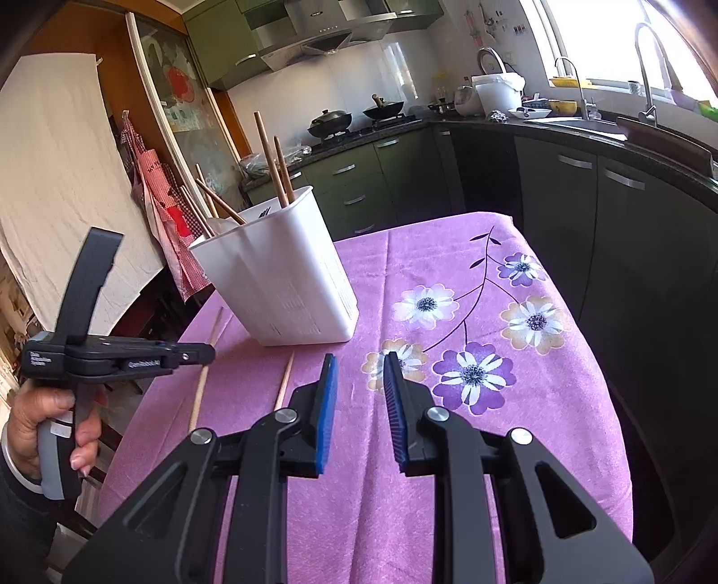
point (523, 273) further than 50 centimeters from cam no
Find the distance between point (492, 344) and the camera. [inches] 9.0
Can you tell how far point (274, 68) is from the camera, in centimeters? 150.1
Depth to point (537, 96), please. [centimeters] 76.6
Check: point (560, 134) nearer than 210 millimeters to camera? no
